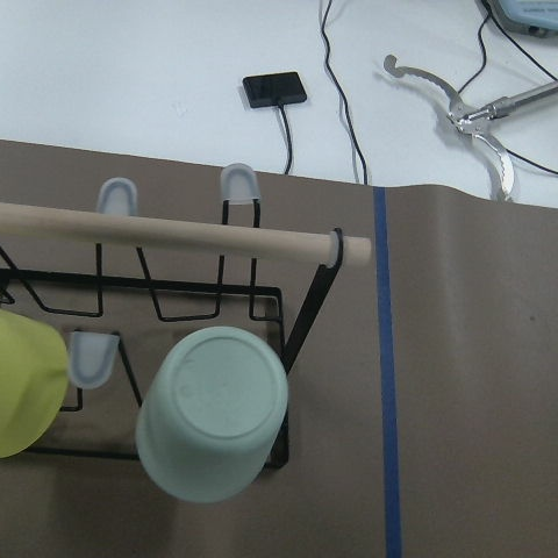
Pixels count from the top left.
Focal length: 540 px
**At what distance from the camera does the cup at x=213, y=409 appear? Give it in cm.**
22.2 cm or so.

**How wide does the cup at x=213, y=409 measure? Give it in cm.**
Just about 5.8 cm.

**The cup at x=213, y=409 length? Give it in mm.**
Approximately 86 mm.

